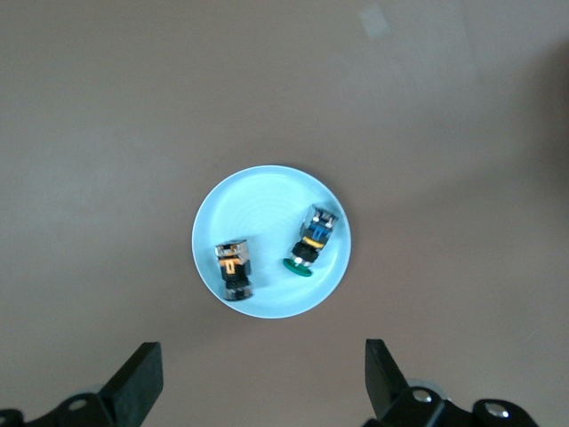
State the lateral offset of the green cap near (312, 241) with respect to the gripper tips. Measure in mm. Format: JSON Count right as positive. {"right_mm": 38}
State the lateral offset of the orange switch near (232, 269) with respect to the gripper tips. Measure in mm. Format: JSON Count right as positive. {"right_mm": -51}
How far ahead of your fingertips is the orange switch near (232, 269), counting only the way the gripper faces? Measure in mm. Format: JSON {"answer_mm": 219}
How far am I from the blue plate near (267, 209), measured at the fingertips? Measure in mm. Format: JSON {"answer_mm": 255}
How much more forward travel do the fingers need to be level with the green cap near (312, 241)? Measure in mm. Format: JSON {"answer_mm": 217}
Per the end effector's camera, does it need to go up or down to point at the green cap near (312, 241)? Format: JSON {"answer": "up"}
